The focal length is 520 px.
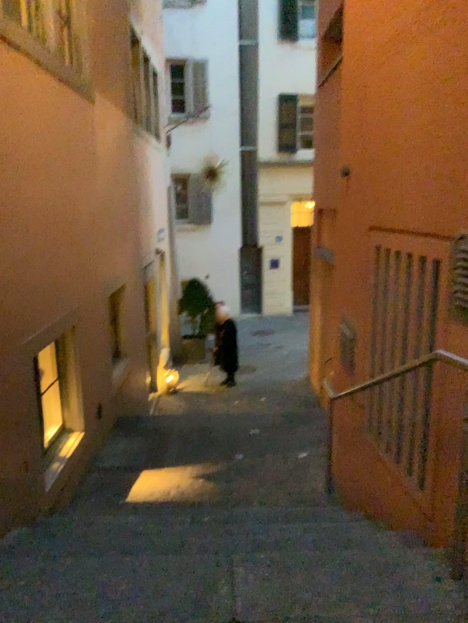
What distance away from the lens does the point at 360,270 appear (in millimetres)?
3139

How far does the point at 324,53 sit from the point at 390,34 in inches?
59.7

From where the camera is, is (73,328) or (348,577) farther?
(73,328)

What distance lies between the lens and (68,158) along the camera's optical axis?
420 cm

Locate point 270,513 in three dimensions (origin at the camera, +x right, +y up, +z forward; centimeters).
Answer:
(22, -123, 305)

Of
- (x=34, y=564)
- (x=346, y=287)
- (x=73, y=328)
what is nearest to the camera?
(x=34, y=564)

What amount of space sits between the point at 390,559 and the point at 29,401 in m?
2.26

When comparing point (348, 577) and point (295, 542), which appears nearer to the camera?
point (348, 577)

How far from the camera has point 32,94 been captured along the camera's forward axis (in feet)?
11.1

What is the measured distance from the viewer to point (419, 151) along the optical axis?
93.0 inches

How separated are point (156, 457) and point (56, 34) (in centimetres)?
362

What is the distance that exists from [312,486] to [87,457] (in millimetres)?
1975

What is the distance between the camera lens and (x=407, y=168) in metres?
2.49

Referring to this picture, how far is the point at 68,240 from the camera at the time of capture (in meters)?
4.18

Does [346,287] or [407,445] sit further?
[346,287]

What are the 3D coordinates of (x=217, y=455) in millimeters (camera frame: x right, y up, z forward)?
(-147, -1382, 4766)

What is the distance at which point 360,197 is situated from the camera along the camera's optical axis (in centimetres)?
314

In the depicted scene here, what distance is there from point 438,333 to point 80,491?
2.91 metres

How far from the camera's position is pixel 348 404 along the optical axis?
11.5ft

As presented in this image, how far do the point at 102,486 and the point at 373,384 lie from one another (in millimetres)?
2299

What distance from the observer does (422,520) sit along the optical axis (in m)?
2.47

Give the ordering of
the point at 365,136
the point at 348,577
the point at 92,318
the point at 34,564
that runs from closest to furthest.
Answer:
1. the point at 348,577
2. the point at 34,564
3. the point at 365,136
4. the point at 92,318

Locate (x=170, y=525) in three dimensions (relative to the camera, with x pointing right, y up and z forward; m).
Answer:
(-0.33, -1.15, 2.71)
